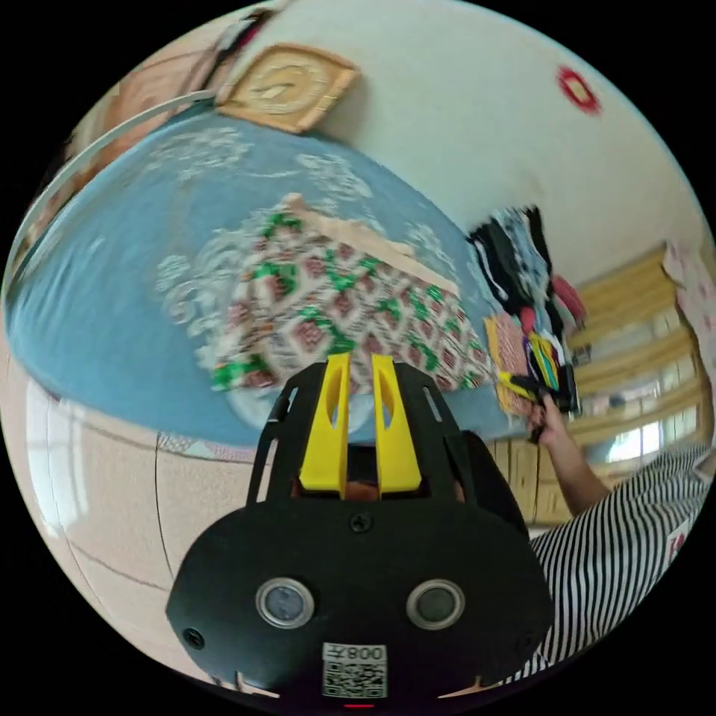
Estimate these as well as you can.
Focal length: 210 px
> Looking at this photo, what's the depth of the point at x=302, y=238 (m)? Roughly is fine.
0.32 meters
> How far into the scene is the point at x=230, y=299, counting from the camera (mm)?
235 millimeters
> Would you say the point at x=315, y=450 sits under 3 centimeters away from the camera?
nope
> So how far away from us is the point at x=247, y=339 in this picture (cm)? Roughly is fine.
23 centimeters
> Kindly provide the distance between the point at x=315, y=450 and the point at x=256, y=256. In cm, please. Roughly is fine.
31 centimeters
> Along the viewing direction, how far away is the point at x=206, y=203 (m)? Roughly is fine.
0.23 meters
